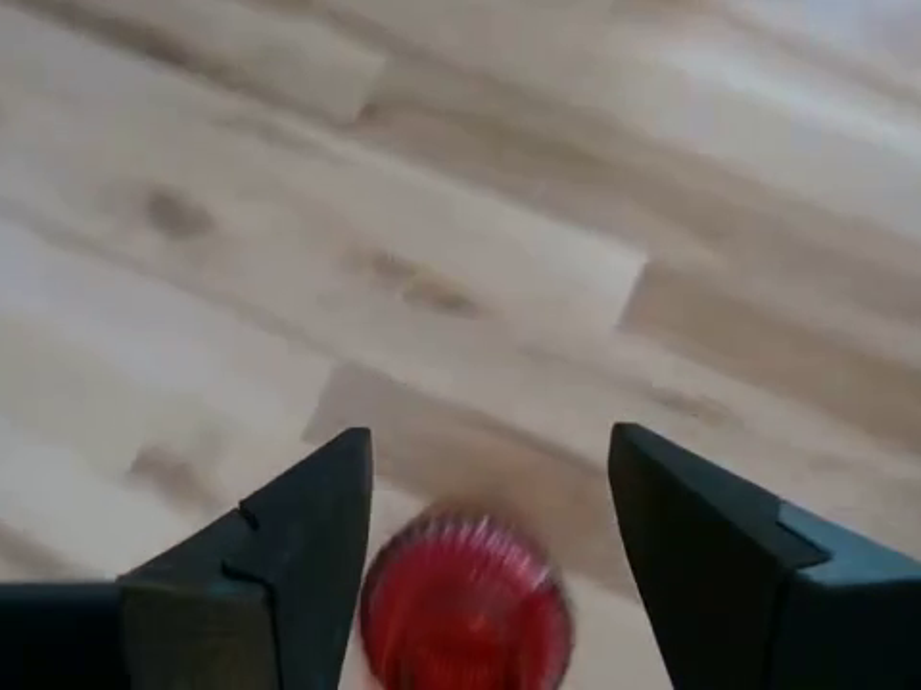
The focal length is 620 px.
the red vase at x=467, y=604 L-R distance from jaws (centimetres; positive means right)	-0.2
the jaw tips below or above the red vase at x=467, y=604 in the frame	above
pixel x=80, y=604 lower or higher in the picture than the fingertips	lower
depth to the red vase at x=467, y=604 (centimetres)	16.0
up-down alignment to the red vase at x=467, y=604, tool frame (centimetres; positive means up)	-6.3
